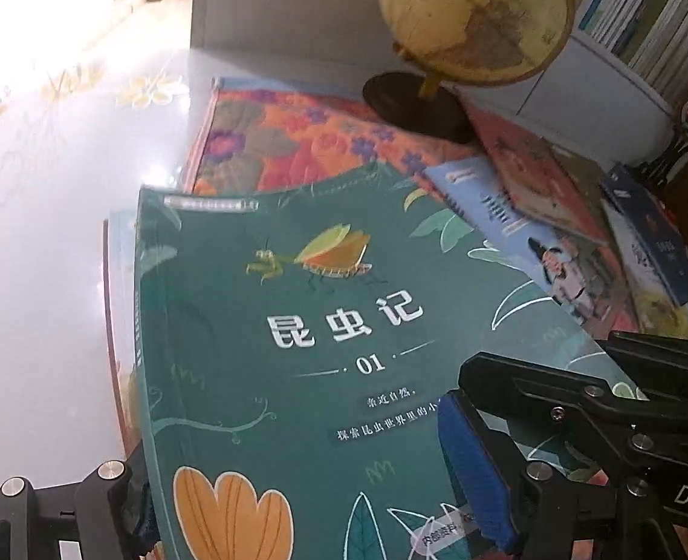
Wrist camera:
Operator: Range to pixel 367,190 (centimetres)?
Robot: 21.7
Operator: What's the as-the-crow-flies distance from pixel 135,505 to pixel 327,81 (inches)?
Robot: 17.3
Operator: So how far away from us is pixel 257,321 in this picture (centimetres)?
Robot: 14.0
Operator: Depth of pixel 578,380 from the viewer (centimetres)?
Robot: 9.8
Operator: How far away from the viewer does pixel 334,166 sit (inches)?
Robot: 11.3
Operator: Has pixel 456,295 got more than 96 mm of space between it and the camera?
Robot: yes
